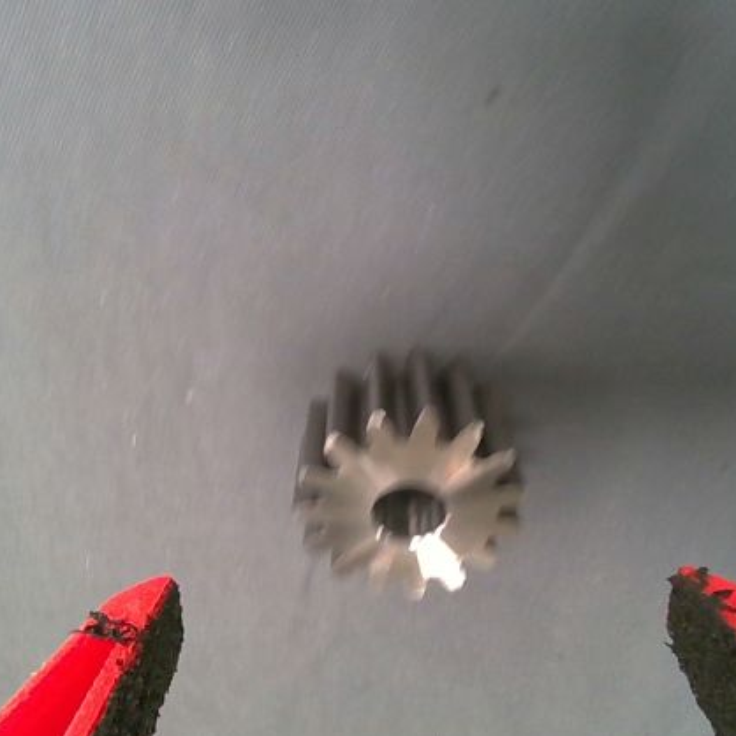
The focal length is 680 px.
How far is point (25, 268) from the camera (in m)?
0.147
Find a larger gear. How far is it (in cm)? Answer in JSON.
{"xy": [409, 478], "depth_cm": 14.1}
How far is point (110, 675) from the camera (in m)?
0.074
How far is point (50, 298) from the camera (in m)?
0.151
